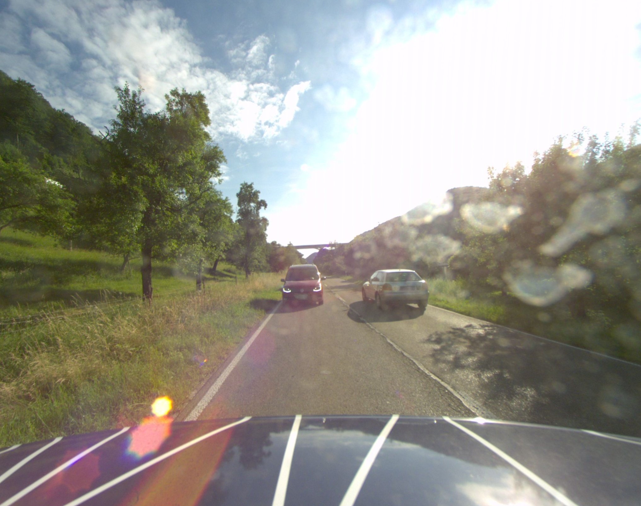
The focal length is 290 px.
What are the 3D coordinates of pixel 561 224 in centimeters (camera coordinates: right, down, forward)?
(654, -75, 849)

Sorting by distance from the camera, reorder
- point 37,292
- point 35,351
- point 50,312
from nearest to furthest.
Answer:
point 35,351
point 50,312
point 37,292

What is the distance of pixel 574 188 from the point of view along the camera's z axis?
824 cm

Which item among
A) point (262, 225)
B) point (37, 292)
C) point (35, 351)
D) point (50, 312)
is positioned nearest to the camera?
point (35, 351)

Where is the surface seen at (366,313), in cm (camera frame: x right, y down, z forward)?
(157, 217, 1021)

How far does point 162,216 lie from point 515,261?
12063 mm

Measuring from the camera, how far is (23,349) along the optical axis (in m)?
4.57

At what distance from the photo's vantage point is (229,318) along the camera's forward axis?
8.68 meters

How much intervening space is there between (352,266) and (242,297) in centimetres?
4490

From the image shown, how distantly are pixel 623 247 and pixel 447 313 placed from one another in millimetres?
5248

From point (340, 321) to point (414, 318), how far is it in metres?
2.30

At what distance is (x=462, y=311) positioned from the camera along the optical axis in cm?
985

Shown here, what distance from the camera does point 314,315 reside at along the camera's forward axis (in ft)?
32.9

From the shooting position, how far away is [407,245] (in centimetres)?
2954

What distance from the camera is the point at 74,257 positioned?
17.6m

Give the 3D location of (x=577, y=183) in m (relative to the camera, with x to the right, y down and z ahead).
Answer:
(6.83, -1.83, 8.42)

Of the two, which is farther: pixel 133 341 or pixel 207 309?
pixel 207 309

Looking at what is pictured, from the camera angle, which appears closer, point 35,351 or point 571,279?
point 35,351

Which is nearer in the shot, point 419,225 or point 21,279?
point 21,279

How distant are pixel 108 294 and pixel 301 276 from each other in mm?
8882

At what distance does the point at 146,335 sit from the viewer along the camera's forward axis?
6.65 meters

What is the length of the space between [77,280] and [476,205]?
17.8 m

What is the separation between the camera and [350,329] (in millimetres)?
7664
